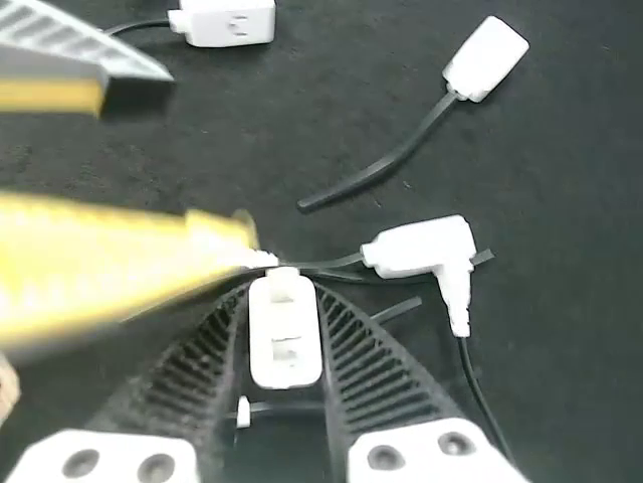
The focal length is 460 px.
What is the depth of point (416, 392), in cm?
9.0
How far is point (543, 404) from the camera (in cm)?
25.2
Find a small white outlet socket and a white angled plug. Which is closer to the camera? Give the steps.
Small white outlet socket: pixel (284, 336), depth ≈ 11.3 cm
White angled plug: pixel (428, 251), depth ≈ 23.9 cm
Depths: 11.3 < 23.9
Closer to the camera: small white outlet socket
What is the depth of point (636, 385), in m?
0.263
